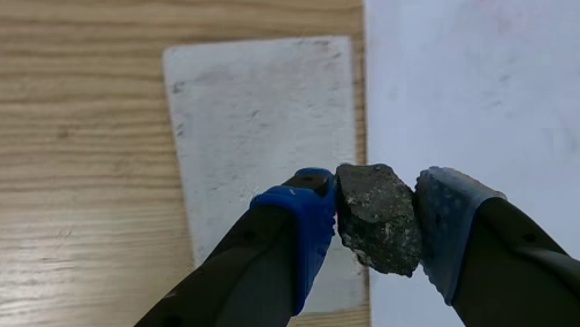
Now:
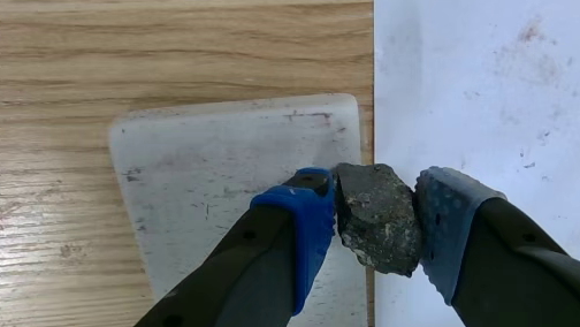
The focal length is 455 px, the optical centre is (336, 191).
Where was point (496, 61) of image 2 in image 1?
[460, 14]
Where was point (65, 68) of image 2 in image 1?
[132, 13]
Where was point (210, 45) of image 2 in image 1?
out of view
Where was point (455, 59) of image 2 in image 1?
[427, 12]
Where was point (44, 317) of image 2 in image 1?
[94, 225]
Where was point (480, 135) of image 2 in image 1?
[450, 75]
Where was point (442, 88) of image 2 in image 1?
[418, 35]
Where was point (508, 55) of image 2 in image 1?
[469, 10]
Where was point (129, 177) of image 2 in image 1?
[175, 91]
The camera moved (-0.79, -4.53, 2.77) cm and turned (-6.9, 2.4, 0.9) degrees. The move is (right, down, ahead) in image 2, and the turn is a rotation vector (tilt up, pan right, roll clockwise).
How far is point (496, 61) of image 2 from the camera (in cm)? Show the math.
In image 1: (460, 14)
Lens distortion: small
With the camera's turn undone = (460, 14) rotated by (6.9, -2.4, -0.9) degrees = (443, -52)
Parallax in y = -52 − 61 = -113 px
Pixels from centre = -52 − 191 = -243 px
Depth = (focal length × move down − pixels from centre × move ahead) ÷ parallax = (455 × (-4.53) − (-243) × 2.77) ÷ (-113) = (-2061.15 − (-673.11)) ÷ (-113) = -1388.04 ÷ (-113) = 12.3 cm
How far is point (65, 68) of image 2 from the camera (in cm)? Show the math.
In image 1: (132, 13)
Lens distortion: small
With the camera's turn undone = (132, 13) rotated by (6.9, -2.4, -0.9) degrees = (93, -55)
Parallax in y = -55 − 68 = -123 px
Pixels from centre = -55 − 191 = -246 px
Depth = (focal length × move down − pixels from centre × move ahead) ÷ parallax = (455 × (-4.53) − (-246) × 2.77) ÷ (-123) = (-2061.15 − (-681.42)) ÷ (-123) = -1379.73 ÷ (-123) = 11.2 cm
